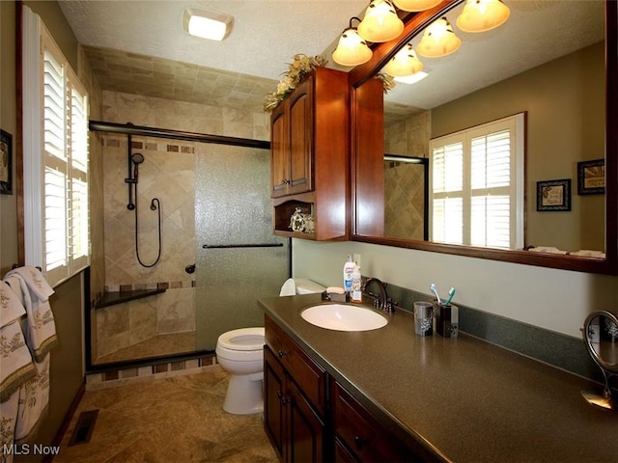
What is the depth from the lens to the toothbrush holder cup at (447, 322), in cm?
117.1
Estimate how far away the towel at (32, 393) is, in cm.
111.7
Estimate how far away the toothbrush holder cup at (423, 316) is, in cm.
120.2
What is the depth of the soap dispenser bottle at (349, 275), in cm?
170.0
